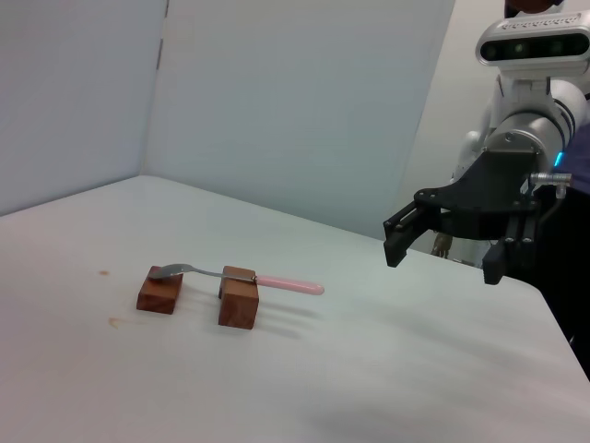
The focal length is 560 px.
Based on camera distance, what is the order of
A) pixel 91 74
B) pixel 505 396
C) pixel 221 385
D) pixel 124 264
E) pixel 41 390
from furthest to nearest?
pixel 91 74
pixel 124 264
pixel 505 396
pixel 221 385
pixel 41 390

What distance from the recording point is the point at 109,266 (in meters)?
0.52

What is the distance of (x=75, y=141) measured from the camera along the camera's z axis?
0.67 meters

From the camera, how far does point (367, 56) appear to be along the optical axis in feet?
2.47

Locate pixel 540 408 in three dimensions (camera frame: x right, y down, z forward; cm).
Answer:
(19.7, 14.5, 44.4)

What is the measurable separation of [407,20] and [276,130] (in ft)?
0.74

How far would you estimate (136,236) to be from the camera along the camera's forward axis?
602 millimetres

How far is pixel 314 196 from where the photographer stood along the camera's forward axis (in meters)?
0.82

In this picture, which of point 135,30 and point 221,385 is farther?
point 135,30

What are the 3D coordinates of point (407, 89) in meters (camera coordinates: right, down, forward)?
(0.160, -0.180, 0.759)

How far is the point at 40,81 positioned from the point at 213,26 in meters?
0.28

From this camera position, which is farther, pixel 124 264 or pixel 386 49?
pixel 386 49

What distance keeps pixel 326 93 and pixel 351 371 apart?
1.480 ft

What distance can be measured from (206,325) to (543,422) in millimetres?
267

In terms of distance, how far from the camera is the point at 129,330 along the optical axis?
16.48 inches

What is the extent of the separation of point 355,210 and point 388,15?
0.27 meters

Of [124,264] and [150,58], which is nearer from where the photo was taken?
[124,264]

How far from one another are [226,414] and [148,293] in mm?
135

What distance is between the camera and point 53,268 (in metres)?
0.49

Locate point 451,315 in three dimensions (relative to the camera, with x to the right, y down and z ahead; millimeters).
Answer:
(169, 95, 588)

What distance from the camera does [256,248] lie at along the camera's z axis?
0.65 m

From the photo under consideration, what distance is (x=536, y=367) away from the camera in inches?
20.18

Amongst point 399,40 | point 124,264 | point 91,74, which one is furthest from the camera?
point 399,40
